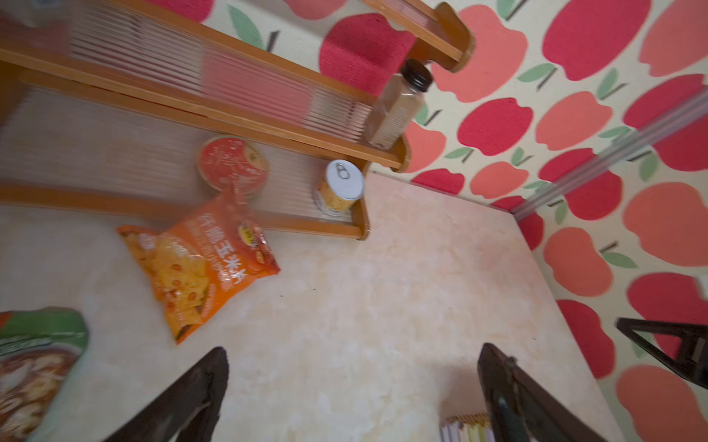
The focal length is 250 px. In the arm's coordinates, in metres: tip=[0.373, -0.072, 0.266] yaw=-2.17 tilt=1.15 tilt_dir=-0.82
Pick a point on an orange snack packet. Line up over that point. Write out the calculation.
Orange snack packet: pixel (202, 268)
Going straight down, the gripper lands at: (249, 391)
Error right in the picture ≈ -0.080 m
Error up in the picture ≈ 0.103 m
Picture right, in the arm's axes = (cos(yaw), sin(yaw)) = (cos(-2.17), sin(-2.17)) = (-0.564, -0.826)
Picture up, in the arm's axes = (-sin(yaw), cos(yaw)) = (0.826, -0.564)
Move = error right × picture right + error up × picture up = -0.080 × (-0.564, -0.826) + 0.103 × (0.826, -0.564) = (0.130, 0.008) m
Target = tip + move = (0.373, -0.072) + (0.130, 0.008) = (0.503, -0.064) m
Length of the move = √(0.130² + 0.008²) = 0.130 m
Lined up before the move (within 0.02 m)? 0.130 ≥ 0.02, so no
